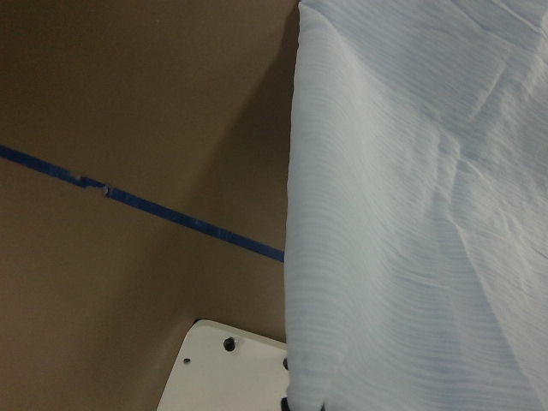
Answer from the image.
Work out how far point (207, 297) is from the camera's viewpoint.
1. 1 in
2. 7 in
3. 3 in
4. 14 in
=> 4
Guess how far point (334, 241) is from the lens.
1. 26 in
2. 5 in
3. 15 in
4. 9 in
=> 4
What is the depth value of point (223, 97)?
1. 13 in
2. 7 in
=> 1
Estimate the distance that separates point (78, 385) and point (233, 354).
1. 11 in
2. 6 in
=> 2
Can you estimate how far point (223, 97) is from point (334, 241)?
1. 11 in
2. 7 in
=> 2
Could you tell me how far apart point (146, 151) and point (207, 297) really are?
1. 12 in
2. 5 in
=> 2
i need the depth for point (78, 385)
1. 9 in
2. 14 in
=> 2
